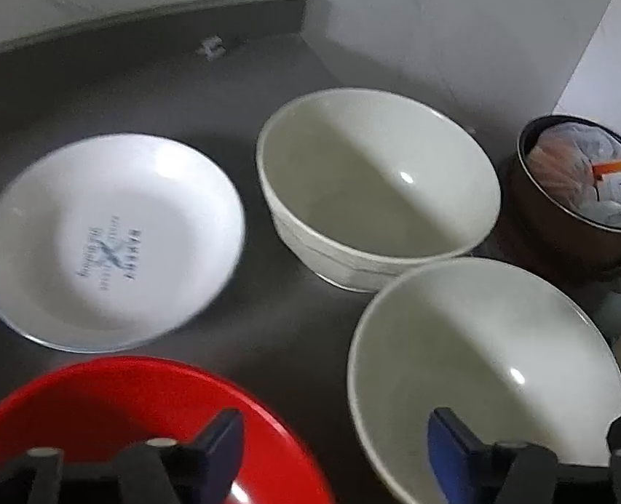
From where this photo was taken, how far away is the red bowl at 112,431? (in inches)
About 9.7 in from the camera.
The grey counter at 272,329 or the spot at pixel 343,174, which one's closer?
The grey counter at 272,329 is nearer.
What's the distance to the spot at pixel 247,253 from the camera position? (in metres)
About 0.381 m.
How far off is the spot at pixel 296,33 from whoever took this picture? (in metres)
0.563 m from the camera.
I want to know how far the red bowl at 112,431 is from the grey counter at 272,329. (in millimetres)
Approximately 130 mm.
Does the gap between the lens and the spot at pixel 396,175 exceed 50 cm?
No.
